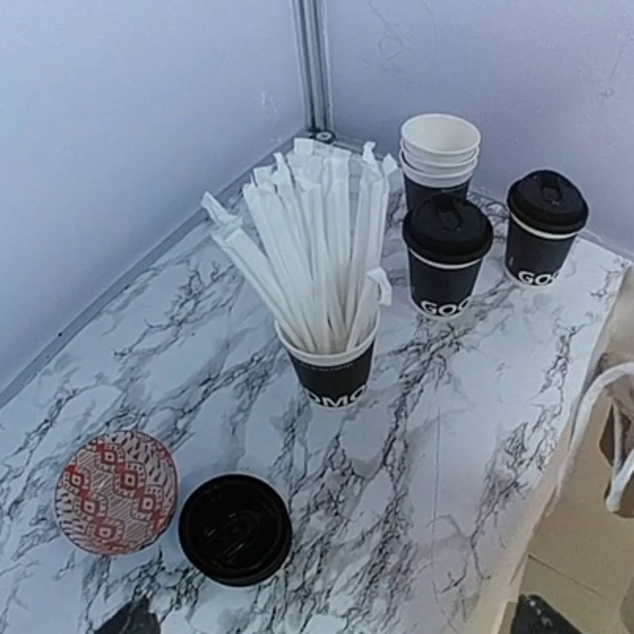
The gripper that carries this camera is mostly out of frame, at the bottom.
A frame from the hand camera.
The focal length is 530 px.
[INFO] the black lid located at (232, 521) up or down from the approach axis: Down
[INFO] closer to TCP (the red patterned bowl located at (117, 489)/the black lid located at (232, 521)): The black lid
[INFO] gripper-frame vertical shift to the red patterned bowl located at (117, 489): Down by 0.223 m
